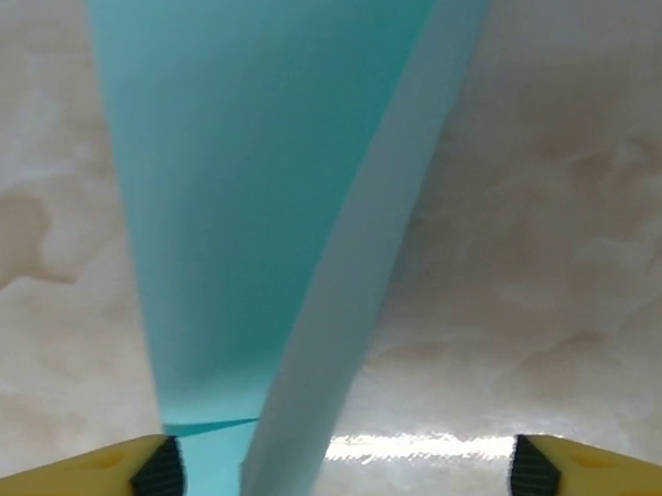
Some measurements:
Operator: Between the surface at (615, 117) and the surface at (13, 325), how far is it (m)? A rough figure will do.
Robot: 0.16 m.
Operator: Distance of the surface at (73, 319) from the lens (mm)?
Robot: 143 mm.
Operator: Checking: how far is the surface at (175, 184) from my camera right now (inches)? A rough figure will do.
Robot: 5 in.
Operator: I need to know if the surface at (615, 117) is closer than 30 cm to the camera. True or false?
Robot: True.
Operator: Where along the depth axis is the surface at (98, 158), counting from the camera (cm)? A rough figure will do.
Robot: 13 cm.
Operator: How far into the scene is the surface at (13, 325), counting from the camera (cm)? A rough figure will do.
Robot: 15 cm.
